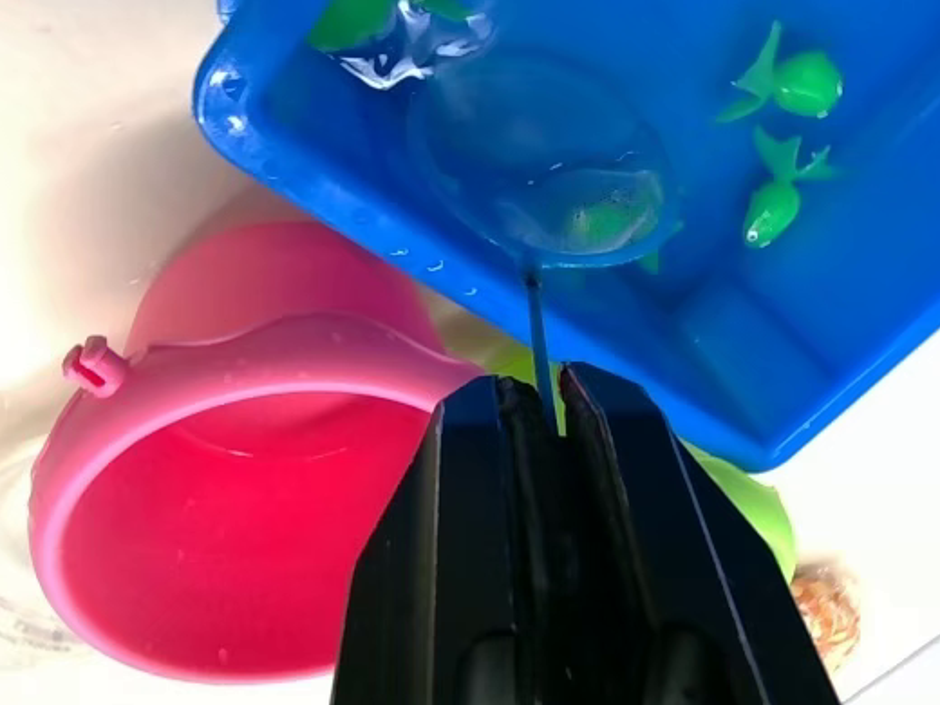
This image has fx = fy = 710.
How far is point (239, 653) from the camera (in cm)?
17.9
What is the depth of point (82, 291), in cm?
20.2
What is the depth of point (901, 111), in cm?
21.9
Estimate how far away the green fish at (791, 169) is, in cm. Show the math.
Physical size ≈ 2.9 cm
Edge pixels: (785, 228), (796, 135)
Apparent size = sqrt((796 - 785)^2 + (228 - 135)^2) = 94 px
Depth = focal length * physical size / apparent size = 710 * 2.9 / 94 = 21.9 cm
